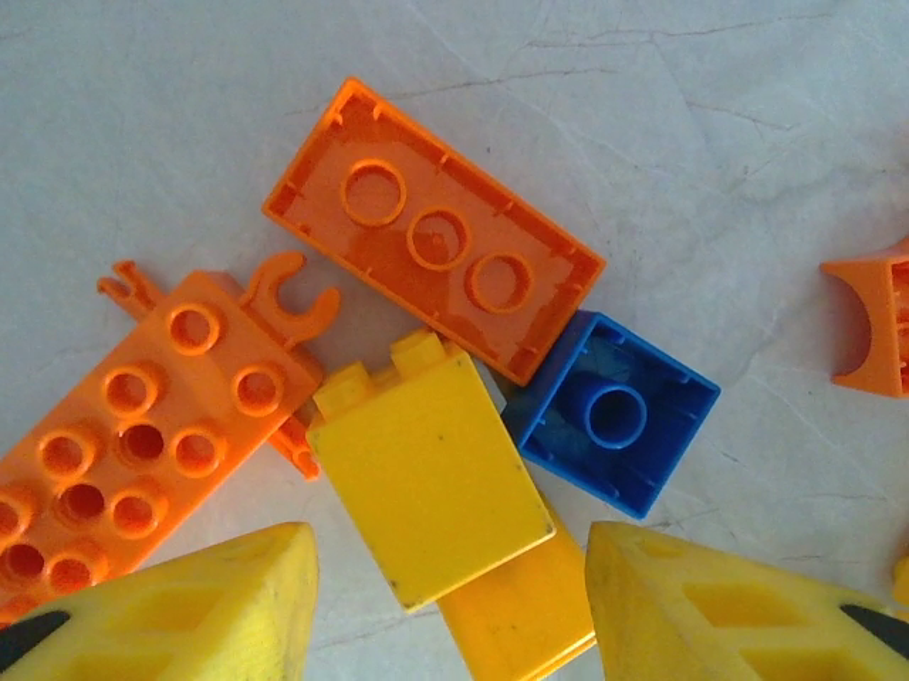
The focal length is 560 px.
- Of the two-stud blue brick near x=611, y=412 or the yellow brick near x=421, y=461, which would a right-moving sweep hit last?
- The two-stud blue brick.
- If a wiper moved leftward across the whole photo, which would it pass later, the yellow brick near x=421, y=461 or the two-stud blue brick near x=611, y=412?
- The yellow brick.
